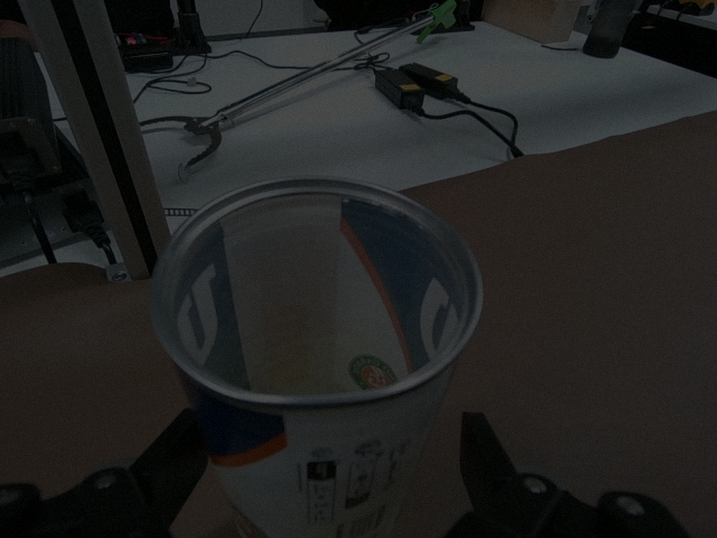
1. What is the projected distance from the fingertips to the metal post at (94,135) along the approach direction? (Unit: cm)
roughly 12.5 cm
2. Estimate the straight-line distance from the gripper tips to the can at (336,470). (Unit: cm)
roughly 6.7 cm
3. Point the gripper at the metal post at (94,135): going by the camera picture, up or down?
up
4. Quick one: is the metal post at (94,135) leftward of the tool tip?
yes
